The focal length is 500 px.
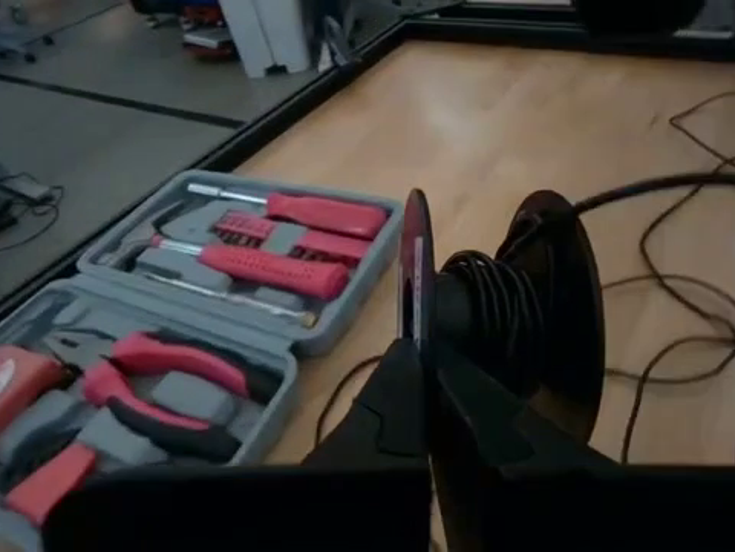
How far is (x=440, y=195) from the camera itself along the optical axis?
36.5cm

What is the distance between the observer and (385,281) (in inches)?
12.24

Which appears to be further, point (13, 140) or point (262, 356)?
point (13, 140)

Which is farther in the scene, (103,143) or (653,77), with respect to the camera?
(103,143)

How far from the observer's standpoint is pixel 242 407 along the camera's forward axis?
0.253m

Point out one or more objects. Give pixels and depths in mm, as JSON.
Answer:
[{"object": "small black two-disc spool", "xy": [486, 313], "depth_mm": 122}, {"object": "table", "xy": [686, 292], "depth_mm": 263}]

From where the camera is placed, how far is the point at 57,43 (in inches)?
160.99

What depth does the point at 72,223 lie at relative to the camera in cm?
205.0

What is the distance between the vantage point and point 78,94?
315.7 cm

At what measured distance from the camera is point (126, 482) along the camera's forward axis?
0.116ft

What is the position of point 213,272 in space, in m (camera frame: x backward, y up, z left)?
(-0.318, 0.002, 0.098)

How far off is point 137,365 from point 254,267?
0.085 metres

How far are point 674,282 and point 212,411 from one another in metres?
0.256

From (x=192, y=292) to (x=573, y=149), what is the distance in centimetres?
29.4

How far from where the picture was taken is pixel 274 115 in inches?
18.83

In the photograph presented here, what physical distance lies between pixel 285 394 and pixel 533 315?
0.480 feet

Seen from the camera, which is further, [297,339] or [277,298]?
[277,298]

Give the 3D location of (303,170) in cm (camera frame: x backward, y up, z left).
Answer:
(-42.5, 8.9, 5.4)
